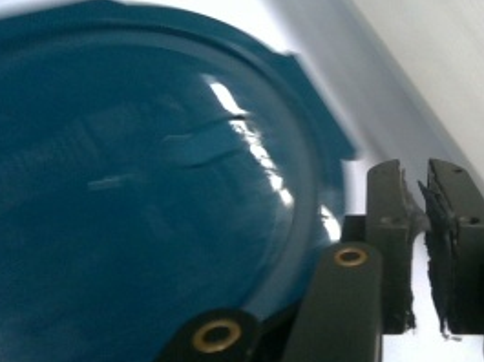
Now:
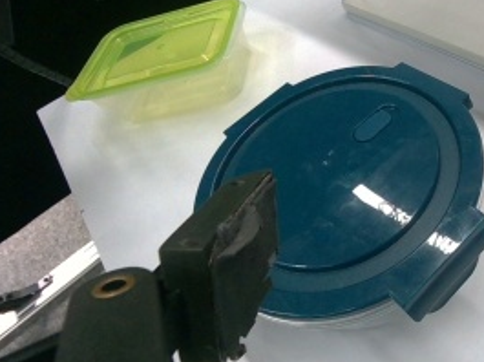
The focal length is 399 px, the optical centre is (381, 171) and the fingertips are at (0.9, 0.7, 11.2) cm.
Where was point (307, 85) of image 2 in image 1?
[140, 15]
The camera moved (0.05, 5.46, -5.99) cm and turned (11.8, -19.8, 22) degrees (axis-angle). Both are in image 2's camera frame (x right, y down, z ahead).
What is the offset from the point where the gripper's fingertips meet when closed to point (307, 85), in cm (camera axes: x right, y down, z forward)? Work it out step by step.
Match in image 1: (140, 15)
Lens distortion: small
Corrected for the turn = (140, 15) rotated by (-11.8, 19.8, -22) degrees = (285, 177)
Shift in y = 177 − 85 = 92 px
Pixels from centre = 177 − 171 = 6 px
Depth = (focal length × move down − pixels from centre × move ahead) / shift = (399 × 5.46 − 6 × (-5.99)) / 92 = (2178.54 − (-35.94)) / 92 = 2214.48 / 92 = 24.1 cm
Right of the camera = (x − centre x) × depth / focal length = (307 − 381) × 24.1 / 399 = -4.5 cm
Down from the camera = (y − centre y) × depth / focal length = (85 − 171) × 24.1 / 399 = -5.2 cm
From the fingertips = (right, down, depth) − fingertips = (-4.5, -5.2, 24.1) − (0.9, 0.7, 11.2) = (-5.4, -5.9, 12.9) cm
Between the fingers? no
